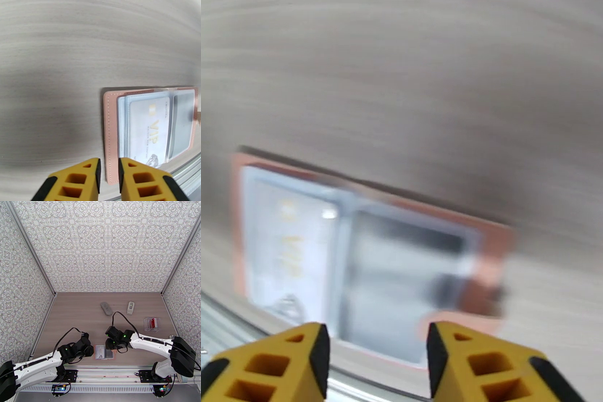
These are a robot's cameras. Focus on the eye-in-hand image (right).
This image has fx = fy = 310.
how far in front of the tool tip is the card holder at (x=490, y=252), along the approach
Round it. 5 centimeters
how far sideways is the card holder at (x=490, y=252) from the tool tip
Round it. 5 centimeters to the right
